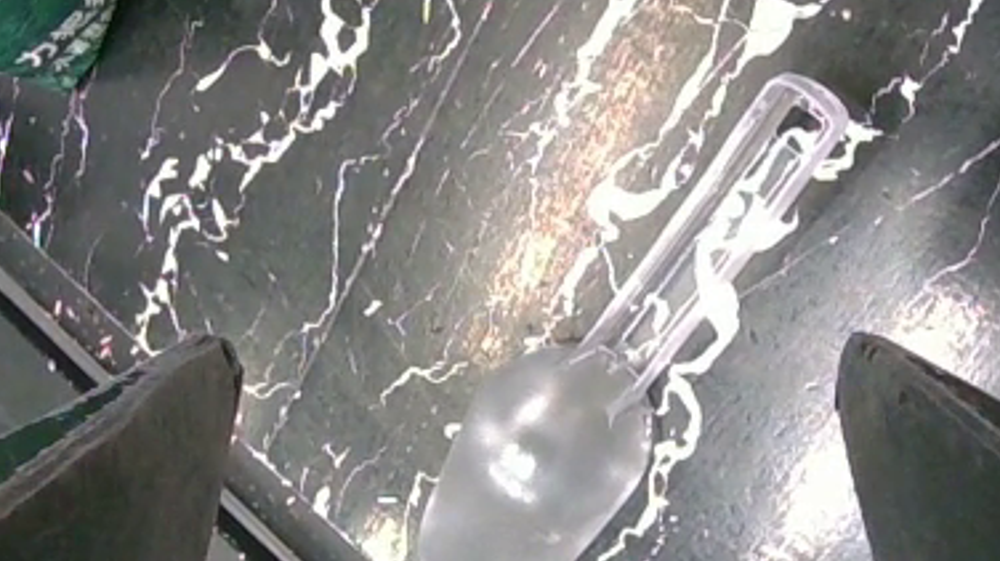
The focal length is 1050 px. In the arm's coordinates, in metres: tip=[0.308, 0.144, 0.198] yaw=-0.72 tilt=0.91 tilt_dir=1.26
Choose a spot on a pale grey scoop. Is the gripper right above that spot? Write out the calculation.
Pale grey scoop: pixel (551, 448)
Going straight down, the gripper lands at: (829, 255)
Offset right in the picture ≈ -0.074 m
Offset up in the picture ≈ -0.057 m
Picture right, in the arm's axes = (cos(yaw), sin(yaw)) = (cos(-0.72), sin(-0.72)) = (0.752, -0.659)
Picture up, in the arm's axes = (-sin(yaw), cos(yaw)) = (0.659, 0.752)
Move = offset right × picture right + offset up × picture up = -0.074 × (0.752, -0.659) + (-0.057) × (0.659, 0.752) = (-0.093, 0.006) m
New position = tip + move = (0.308, 0.144) + (-0.093, 0.006) = (0.215, 0.150) m
Length of the move = √((-0.093)² + 0.006²) = 0.093 m
Lined up (within 0.02 m)? 0.093 ≥ 0.02, so no
